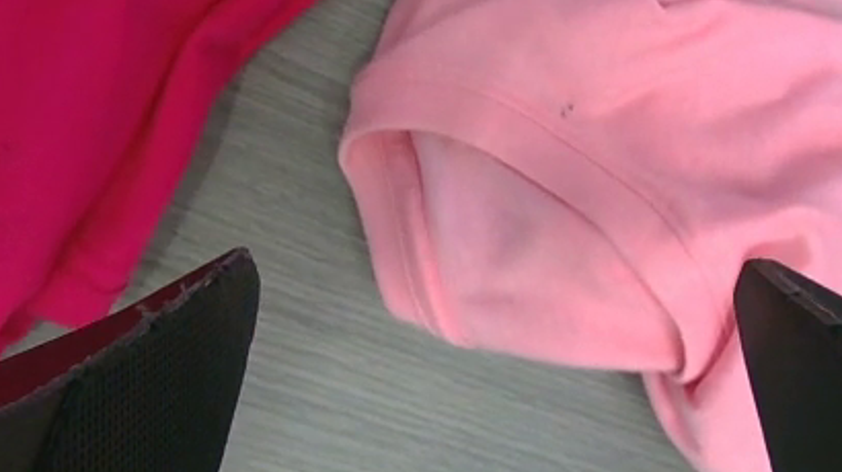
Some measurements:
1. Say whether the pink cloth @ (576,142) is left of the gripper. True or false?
false
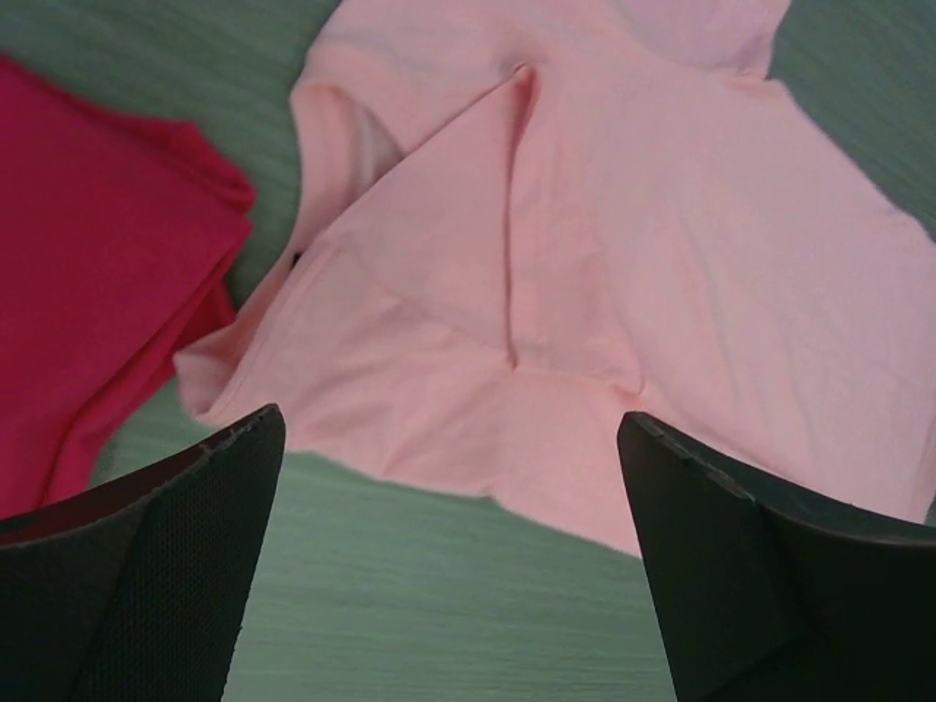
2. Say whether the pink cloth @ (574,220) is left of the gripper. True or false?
false
